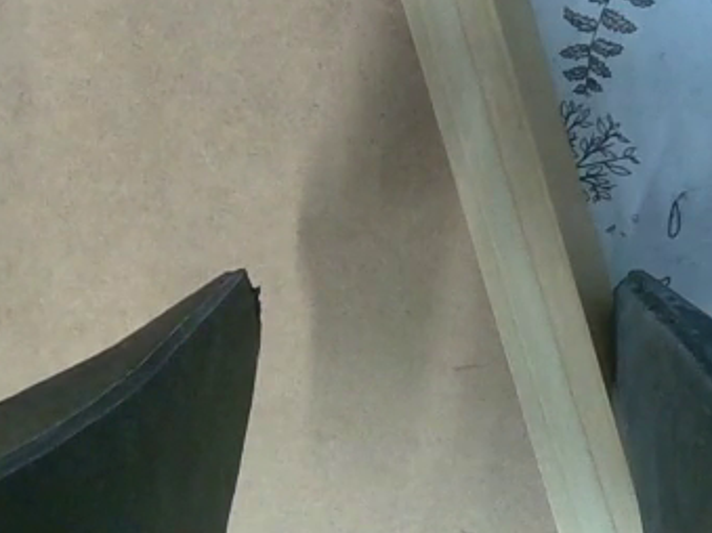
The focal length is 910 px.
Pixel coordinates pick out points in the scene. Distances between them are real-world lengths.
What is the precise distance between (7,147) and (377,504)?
0.113 m

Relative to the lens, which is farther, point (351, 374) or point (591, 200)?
point (351, 374)

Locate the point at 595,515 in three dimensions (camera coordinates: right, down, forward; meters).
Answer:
(0.040, 0.041, 0.153)

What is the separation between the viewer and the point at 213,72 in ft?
0.570

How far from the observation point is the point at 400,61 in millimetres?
153

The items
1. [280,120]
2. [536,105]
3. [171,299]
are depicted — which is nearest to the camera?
[536,105]

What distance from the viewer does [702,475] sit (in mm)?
97

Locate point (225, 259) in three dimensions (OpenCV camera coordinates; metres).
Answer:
(-0.026, -0.002, 0.185)

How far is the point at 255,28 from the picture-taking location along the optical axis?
0.166 m

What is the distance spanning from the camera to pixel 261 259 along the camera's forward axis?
0.181 meters

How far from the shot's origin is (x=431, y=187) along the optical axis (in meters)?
0.157

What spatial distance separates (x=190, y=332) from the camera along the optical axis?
0.383 feet

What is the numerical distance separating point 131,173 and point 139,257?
0.060 feet

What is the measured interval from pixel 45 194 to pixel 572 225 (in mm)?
121

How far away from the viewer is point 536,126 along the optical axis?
140mm

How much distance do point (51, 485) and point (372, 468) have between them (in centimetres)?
11.1

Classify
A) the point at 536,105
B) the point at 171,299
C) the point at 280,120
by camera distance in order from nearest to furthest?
the point at 536,105, the point at 280,120, the point at 171,299

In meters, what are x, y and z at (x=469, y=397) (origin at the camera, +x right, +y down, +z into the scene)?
(0.021, 0.023, 0.166)

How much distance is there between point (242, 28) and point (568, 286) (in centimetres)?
7.6

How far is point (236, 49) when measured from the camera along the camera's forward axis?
0.170 m

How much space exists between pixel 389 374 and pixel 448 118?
5.3 centimetres

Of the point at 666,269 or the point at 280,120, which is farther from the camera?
the point at 280,120
